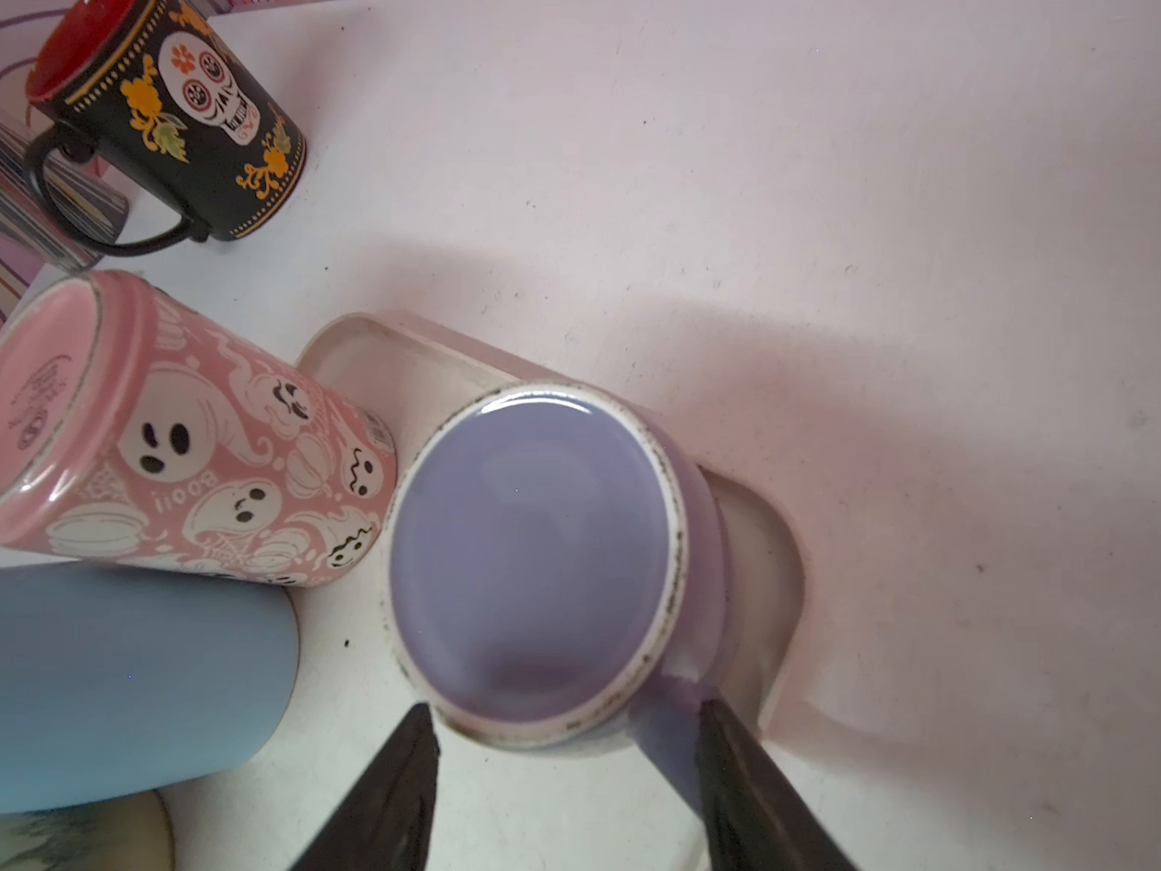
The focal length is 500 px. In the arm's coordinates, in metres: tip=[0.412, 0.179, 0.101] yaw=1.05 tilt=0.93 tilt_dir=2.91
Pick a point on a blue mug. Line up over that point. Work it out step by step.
Blue mug: pixel (68, 682)
Where the gripper would land: (551, 729)
Error right in the picture ≈ -0.160 m
Error up in the picture ≈ 0.007 m
Picture right, in the arm's axes = (cos(yaw), sin(yaw)) = (cos(1.05), sin(1.05)) = (0.498, 0.867)
Picture up, in the arm's axes = (-sin(yaw), cos(yaw)) = (-0.867, 0.498)
Move = error right · picture right + error up · picture up = -0.160 · (0.498, 0.867) + 0.007 · (-0.867, 0.498) = (-0.086, -0.135) m
Target = tip + move = (0.412, 0.179) + (-0.086, -0.135) = (0.326, 0.044) m
Distance to move = √((-0.086)² + (-0.135)²) = 0.160 m
Lined up already (within 0.02 m)? 0.160 ≥ 0.02, so no
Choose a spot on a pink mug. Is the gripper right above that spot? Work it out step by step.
Pink mug: pixel (142, 444)
Where the gripper would land: (551, 729)
Error right in the picture ≈ -0.118 m
Error up in the picture ≈ 0.066 m
Picture right, in the arm's axes = (cos(yaw), sin(yaw)) = (cos(1.05), sin(1.05)) = (0.498, 0.867)
Picture up, in the arm's axes = (-sin(yaw), cos(yaw)) = (-0.867, 0.498)
Move = error right · picture right + error up · picture up = -0.118 · (0.498, 0.867) + 0.066 · (-0.867, 0.498) = (-0.116, -0.069) m
Target = tip + move = (0.412, 0.179) + (-0.116, -0.069) = (0.296, 0.110) m
Distance to move = √((-0.116)² + (-0.069)²) = 0.135 m
Lined up (within 0.02 m)? 0.135 ≥ 0.02, so no
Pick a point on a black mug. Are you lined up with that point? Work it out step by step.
Black mug: pixel (148, 97)
Where the gripper would land: (551, 729)
Error right in the picture ≈ -0.245 m
Error up in the picture ≈ 0.294 m
Picture right, in the arm's axes = (cos(yaw), sin(yaw)) = (cos(1.05), sin(1.05)) = (0.498, 0.867)
Picture up, in the arm's axes = (-sin(yaw), cos(yaw)) = (-0.867, 0.498)
Move = error right · picture right + error up · picture up = -0.245 · (0.498, 0.867) + 0.294 · (-0.867, 0.498) = (-0.377, -0.066) m
Target = tip + move = (0.412, 0.179) + (-0.377, -0.066) = (0.035, 0.113) m
Distance to move = √((-0.377)² + (-0.066)²) = 0.383 m
Lined up (within 0.02 m)? 0.383 ≥ 0.02, so no
